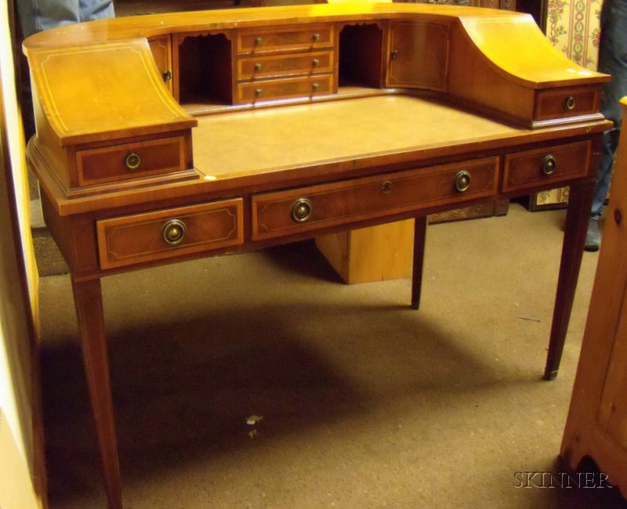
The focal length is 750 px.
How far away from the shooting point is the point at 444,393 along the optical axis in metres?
2.28

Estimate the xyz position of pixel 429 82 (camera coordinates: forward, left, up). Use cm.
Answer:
(223, -35, 51)

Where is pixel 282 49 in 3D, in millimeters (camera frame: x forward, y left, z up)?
(2061, 85, 565)

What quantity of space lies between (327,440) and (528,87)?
1.08 meters

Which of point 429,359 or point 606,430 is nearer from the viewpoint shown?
point 606,430

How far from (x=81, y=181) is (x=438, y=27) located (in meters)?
1.20

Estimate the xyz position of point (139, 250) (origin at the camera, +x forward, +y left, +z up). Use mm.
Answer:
(1530, 357, 7)

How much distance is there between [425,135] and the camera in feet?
6.10

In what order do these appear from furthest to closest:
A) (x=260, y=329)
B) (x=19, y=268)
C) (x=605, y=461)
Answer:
(x=260, y=329)
(x=19, y=268)
(x=605, y=461)

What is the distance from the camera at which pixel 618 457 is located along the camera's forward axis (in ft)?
5.87

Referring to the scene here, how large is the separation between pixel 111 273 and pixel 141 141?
0.28 metres

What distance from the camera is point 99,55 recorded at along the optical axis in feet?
5.37

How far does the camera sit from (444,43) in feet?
7.09

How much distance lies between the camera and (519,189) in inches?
77.2

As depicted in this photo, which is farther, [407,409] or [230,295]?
[230,295]

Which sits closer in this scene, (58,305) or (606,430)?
(606,430)

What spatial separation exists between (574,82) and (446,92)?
391mm

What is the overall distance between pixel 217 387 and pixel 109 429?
62cm

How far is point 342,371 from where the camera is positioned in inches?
93.5

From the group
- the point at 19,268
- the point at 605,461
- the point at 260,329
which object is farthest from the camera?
the point at 260,329

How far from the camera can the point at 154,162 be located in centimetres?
150

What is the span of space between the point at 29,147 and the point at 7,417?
2.15ft

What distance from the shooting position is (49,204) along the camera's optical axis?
5.76 feet
